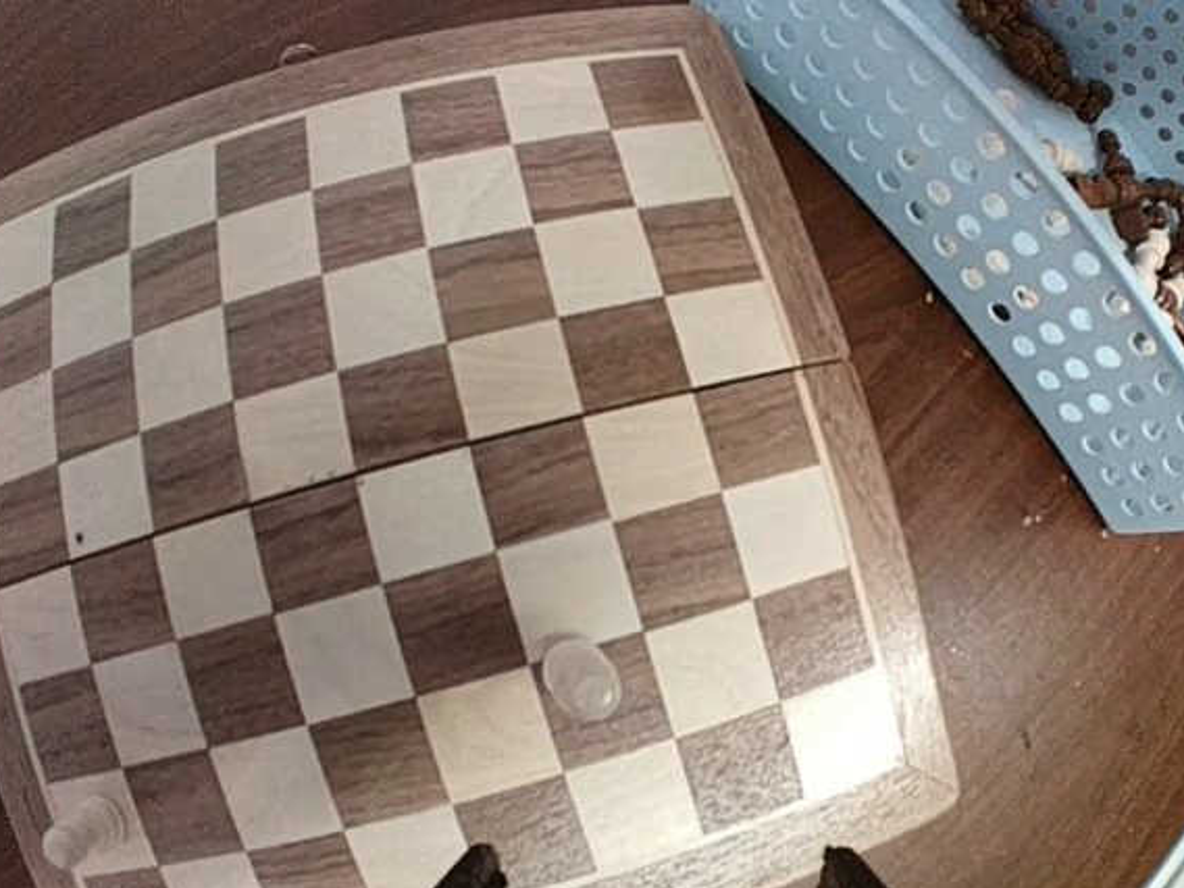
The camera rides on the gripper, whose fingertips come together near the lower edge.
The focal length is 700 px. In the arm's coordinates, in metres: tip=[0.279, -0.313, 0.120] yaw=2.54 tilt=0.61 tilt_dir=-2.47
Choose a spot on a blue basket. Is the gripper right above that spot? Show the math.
Blue basket: at (883, 84)
Going straight down, the gripper lands at: (598, 770)
Error right in the picture ≈ 0.077 m
Error up in the picture ≈ 0.199 m
Picture right, in the arm's axes = (cos(yaw), sin(yaw)) = (cos(2.54), sin(2.54)) = (-0.824, 0.566)
Picture up, in the arm's axes = (-sin(yaw), cos(yaw)) = (-0.566, -0.824)
Move = error right × picture right + error up × picture up = 0.077 × (-0.824, 0.566) + 0.199 × (-0.566, -0.824) = (-0.176, -0.120) m
Goal = tip + move = (0.279, -0.313) + (-0.176, -0.120) = (0.103, -0.433) m
Length of the move = √((-0.176)² + (-0.120)²) = 0.213 m
Lined up (within 0.02 m)? 0.213 ≥ 0.02, so no
